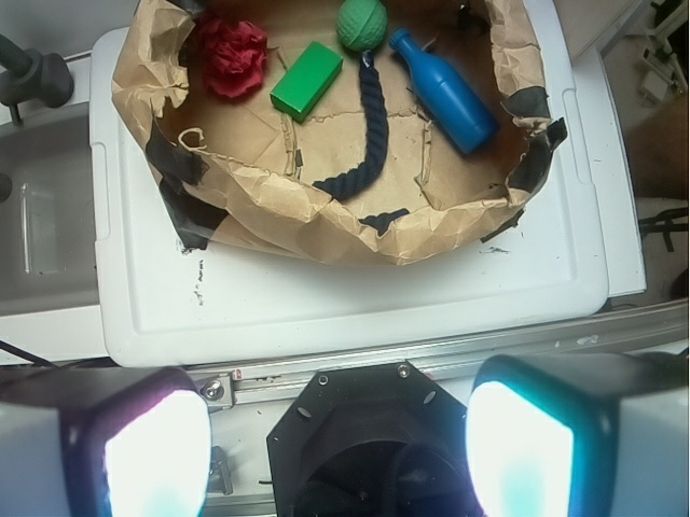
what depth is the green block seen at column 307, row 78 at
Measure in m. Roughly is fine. 0.27 m.
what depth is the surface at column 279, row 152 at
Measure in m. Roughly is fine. 0.28 m.
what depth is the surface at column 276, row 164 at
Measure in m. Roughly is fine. 0.28 m.
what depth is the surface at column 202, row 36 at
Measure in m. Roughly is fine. 0.25 m.
